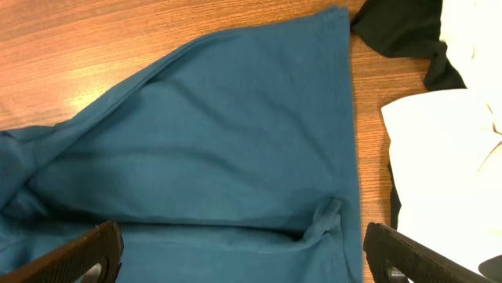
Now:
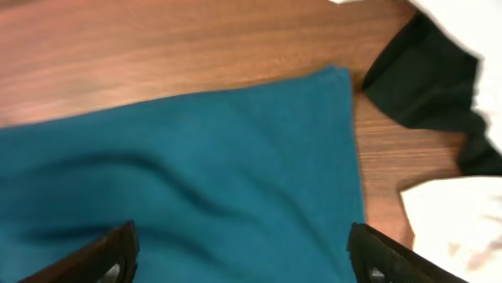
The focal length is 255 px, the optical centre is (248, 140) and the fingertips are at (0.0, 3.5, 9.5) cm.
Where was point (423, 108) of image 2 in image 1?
[399, 40]
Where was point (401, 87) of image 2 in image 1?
[383, 23]
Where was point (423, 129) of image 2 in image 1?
[399, 58]
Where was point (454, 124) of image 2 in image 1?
[423, 52]
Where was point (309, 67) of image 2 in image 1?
[311, 10]
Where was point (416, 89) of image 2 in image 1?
[394, 24]
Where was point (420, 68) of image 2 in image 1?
[398, 7]
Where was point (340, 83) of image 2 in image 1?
[341, 20]
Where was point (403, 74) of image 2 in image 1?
[385, 12]
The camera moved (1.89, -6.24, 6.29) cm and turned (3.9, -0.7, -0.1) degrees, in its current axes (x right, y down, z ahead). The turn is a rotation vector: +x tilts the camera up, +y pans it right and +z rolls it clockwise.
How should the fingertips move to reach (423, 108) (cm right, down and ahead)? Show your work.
Match in image 1: (399, 40)
Lens distortion: small
Without the rotation = (399, 40) rotated by (-3.9, 0.7, 0.1) degrees = (400, 59)
Shift in y = 59 - 108 = -49 px
Pixels from centre = 59 - 140 = -81 px
Depth = (focal length * move down - pixels from centre * move ahead) / shift = (255 * (-6.24) - (-81) * 6.29) / (-49) = (-1591.2 - (-509.49)) / (-49) = -1081.71 / (-49) = 22.1 cm
Right of the camera: about 15.4 cm
Down from the camera: about -2.8 cm
Offset = (right, down, depth) - fingertips = (15.4, -2.8, 22.1) - (0.0, 3.5, 9.5) = (15.4, -6.3, 12.6) cm
Would closing now pinch that exact spot? no
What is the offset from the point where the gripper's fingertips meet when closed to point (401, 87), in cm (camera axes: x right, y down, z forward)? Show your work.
Match in image 1: (383, 23)
Lens distortion: small
Without the rotation = (383, 23) rotated by (-3.9, 0.7, 0.1) degrees = (383, 43)
Shift in y = 43 - 87 = -44 px
Pixels from centre = 43 - 140 = -97 px
Depth = (focal length * move down - pixels from centre * move ahead) / shift = (255 * (-6.24) - (-97) * 6.29) / (-44) = (-1591.2 - (-610.13)) / (-44) = -981.07 / (-44) = 22.3 cm
Right of the camera: about 13.6 cm
Down from the camera: about -4.7 cm
Offset = (right, down, depth) - fingertips = (13.6, -4.7, 22.3) - (0.0, 3.5, 9.5) = (13.6, -8.2, 12.8) cm
Would closing now pinch that exact spot? no
